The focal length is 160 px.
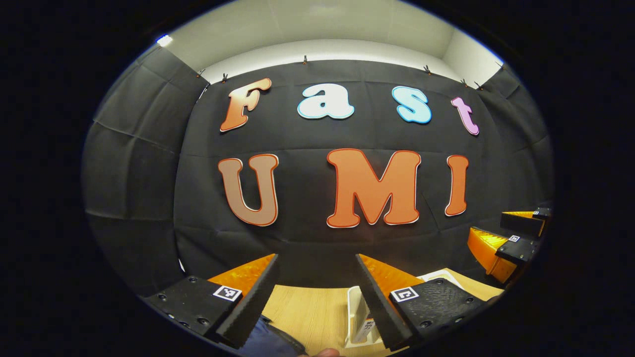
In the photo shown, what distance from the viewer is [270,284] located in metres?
0.10

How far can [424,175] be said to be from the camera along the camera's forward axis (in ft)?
1.62

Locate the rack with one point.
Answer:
(358,317)

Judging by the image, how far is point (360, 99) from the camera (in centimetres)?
59.8

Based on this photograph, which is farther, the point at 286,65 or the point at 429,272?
the point at 286,65

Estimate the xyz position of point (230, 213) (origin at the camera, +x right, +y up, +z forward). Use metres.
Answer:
(-0.390, -0.168, 0.616)

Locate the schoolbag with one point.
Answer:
(270, 342)

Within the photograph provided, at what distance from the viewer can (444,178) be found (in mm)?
474

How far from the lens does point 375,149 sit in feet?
1.79

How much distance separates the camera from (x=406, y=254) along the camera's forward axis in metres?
0.49

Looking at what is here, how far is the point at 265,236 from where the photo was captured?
61.4cm

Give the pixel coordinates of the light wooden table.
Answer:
(307, 307)

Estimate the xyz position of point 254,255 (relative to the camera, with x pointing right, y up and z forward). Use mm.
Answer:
(-286, -386, 605)

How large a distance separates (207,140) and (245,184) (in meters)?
0.35

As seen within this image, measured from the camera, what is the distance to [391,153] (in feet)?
1.73

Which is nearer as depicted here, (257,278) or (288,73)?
(257,278)

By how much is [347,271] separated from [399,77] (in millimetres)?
1103

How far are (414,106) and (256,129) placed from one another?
0.70m

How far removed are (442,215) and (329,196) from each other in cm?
47.0
